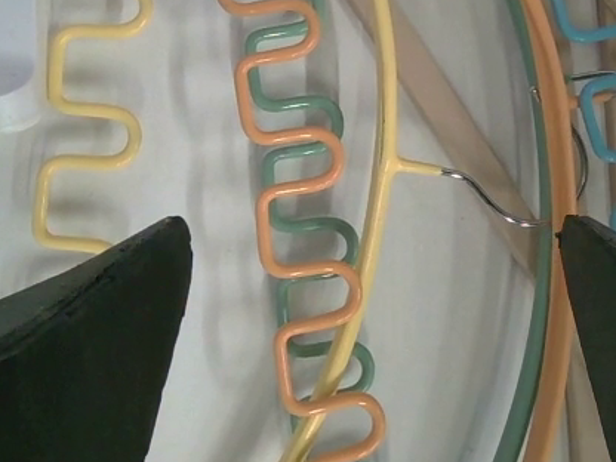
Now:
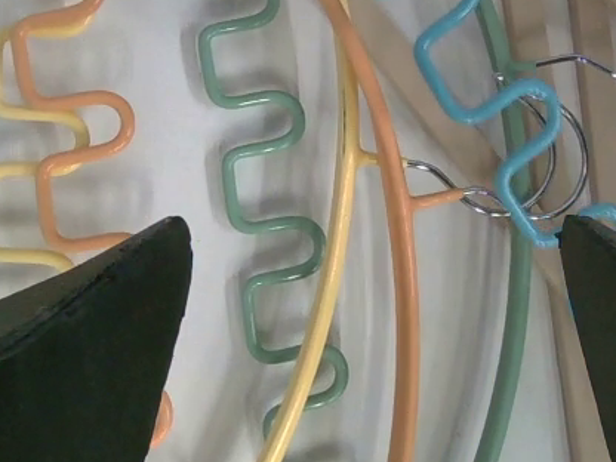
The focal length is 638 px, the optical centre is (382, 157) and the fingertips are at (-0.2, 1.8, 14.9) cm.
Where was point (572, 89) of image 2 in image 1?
[598, 113]
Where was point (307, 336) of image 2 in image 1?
[338, 332]
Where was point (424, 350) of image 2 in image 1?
[449, 354]
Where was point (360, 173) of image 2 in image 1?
[395, 179]
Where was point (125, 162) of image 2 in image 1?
[176, 158]
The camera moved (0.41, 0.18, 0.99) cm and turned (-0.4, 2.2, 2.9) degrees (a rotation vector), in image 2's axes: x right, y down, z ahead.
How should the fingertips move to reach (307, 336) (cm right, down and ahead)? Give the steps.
In image 1: (338, 332)
Lens distortion: small, but there's too little parallax to triangulate reliably
Depth by eye ≈ 22.8 cm
Right of the camera = (x - centre x) · depth / focal length = (307 - 382) · 22.8 / 638 = -2.7 cm
Down from the camera = (y - centre y) · depth / focal length = (336 - 157) · 22.8 / 638 = 6.4 cm
From the fingertips = (right, down, depth) - fingertips = (-2.7, 6.4, 22.8) - (-0.2, 1.8, 14.9) = (-2.5, 4.6, 7.9) cm
Would the fingertips close on that exact spot? no
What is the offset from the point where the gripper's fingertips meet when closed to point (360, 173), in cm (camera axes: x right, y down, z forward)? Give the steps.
In image 1: (395, 179)
Lens distortion: small
With the camera's turn undone = (395, 179) rotated by (0.4, -2.2, -2.9) degrees = (371, 174)
Disparity in x = 371 - 360 = 11 px
Pixels from centre = 371 - 382 = -11 px
Depth = (focal length · move right - pixels from centre · move ahead) / disparity = (638 · 0.41 - (-11) · 0.99) / 11 = (261.58 - (-10.89)) / 11 = 272.47 / 11 = 24.8 cm
Right of the camera = (x - centre x) · depth / focal length = (360 - 382) · 24.8 / 638 = -0.9 cm
Down from the camera = (y - centre y) · depth / focal length = (173 - 157) · 24.8 / 638 = 0.6 cm
From the fingertips = (right, down, depth) - fingertips = (-0.9, 0.6, 24.8) - (-0.2, 1.8, 14.9) = (-0.7, -1.2, 9.9) cm
Would the fingertips close on that exact spot? no
